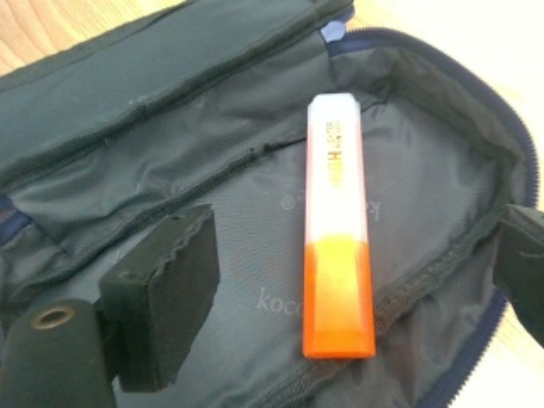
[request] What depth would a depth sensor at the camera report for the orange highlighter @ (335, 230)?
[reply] Roughly 14.1 cm.
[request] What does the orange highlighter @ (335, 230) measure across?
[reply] I'd put it at 2.4 cm.
